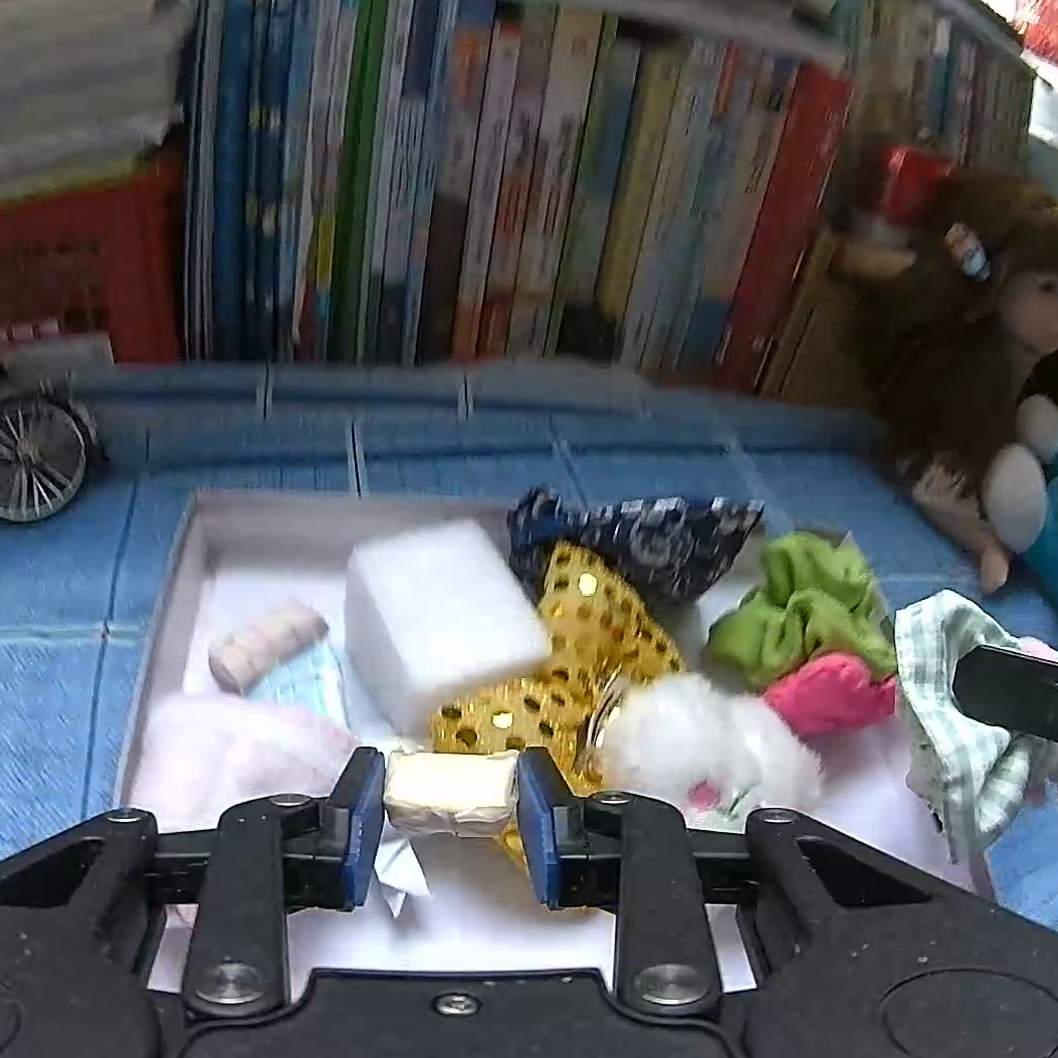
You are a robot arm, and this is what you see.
1. Which of the model bicycle or the white foam block at pixel (x=440, y=620) could be slid left, as the camera sees it, without getting any closer to the other?
a: the white foam block
b: the model bicycle
b
2. In this photo, which edge of the white foam block at pixel (x=440, y=620) faces toward the model bicycle: right or left?
a: right
b: left
b
